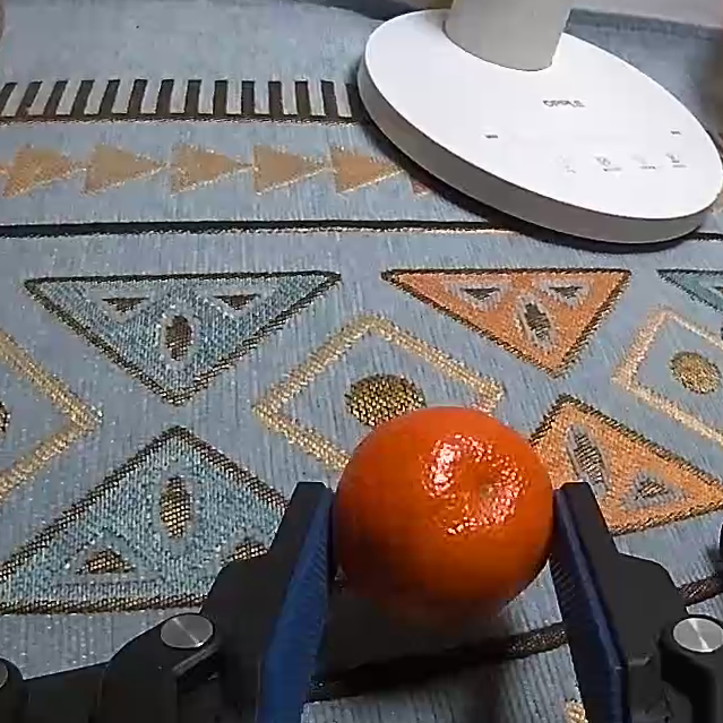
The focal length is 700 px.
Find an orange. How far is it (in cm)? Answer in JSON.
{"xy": [447, 515], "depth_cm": 10.3}
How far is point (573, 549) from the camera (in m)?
0.098
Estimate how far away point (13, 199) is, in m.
0.180
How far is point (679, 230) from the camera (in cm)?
24.4
